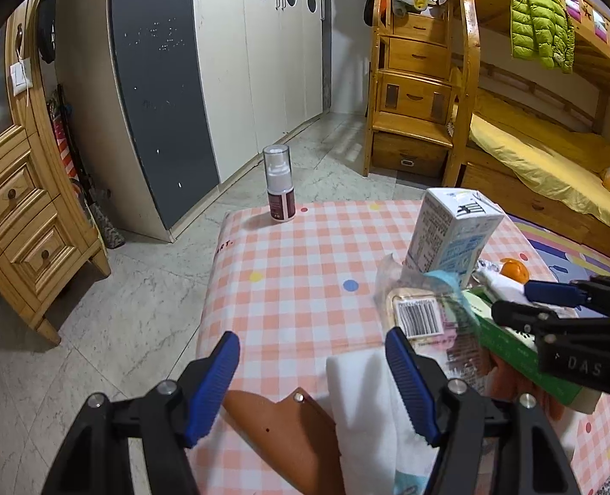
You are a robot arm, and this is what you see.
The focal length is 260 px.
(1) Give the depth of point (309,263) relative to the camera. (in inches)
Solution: about 11.1 inches
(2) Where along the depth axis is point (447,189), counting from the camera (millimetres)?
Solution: about 187 millimetres
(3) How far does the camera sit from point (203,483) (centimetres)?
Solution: about 12.4 centimetres
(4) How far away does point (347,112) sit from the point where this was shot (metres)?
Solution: about 2.452 metres
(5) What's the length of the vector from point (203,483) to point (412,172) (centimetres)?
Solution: about 152.9 centimetres
